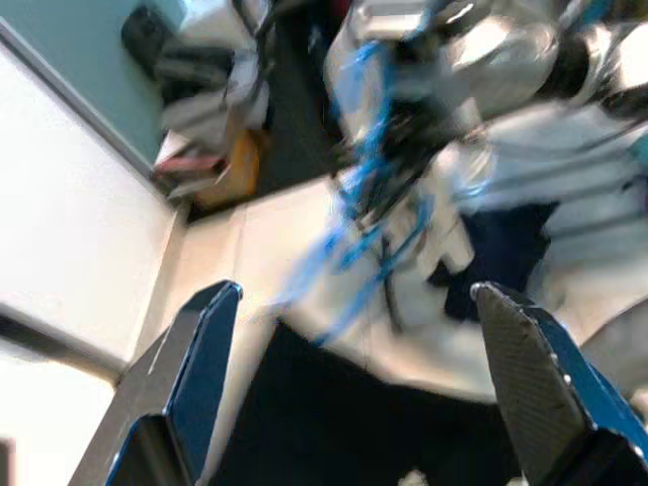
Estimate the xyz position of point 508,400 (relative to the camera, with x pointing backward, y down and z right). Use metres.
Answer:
(-0.093, 0.036, 0.042)

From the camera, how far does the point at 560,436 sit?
0.07 meters

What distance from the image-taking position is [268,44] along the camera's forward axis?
88.7cm

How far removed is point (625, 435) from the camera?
0.06 meters

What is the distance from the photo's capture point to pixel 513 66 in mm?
337

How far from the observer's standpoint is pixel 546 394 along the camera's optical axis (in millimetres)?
75

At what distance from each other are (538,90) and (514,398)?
361mm

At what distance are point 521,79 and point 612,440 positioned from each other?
1.159 feet

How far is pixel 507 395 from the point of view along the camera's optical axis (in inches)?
3.69

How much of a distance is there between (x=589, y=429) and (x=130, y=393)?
0.249 ft

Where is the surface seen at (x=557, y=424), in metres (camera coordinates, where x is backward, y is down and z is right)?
(-0.071, 0.032, 0.040)

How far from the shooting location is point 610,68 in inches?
15.03

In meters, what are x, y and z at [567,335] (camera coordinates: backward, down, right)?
(-0.080, 0.018, 0.047)

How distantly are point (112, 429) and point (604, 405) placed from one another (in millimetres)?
79

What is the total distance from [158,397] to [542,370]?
69mm

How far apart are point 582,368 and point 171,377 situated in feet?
0.24

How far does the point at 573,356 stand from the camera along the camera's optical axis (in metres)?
0.07

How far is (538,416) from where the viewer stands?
0.256ft
